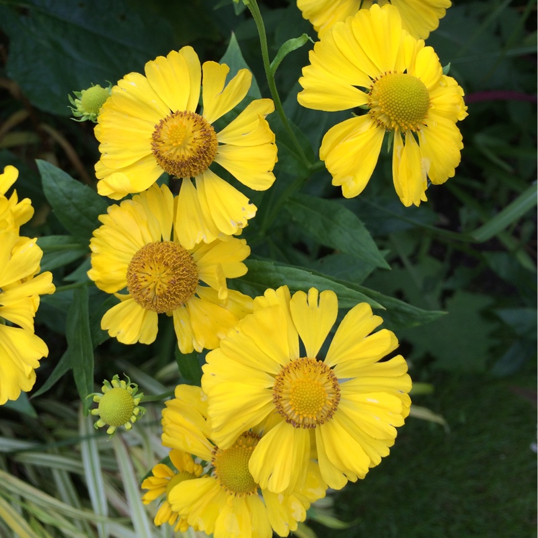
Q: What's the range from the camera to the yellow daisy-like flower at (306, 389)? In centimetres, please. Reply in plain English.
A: The yellow daisy-like flower at (306, 389) sits 22.8 cm from the camera.
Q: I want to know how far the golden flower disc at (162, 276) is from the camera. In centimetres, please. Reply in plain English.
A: The golden flower disc at (162, 276) sits 23.2 cm from the camera.
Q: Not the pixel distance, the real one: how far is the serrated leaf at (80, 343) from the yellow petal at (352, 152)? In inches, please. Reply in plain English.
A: The Euclidean distance from the serrated leaf at (80, 343) to the yellow petal at (352, 152) measures 3.9 in.
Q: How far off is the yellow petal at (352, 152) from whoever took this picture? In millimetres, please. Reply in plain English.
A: In this image, the depth of the yellow petal at (352, 152) is roughly 227 mm.
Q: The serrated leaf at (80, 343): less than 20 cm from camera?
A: No
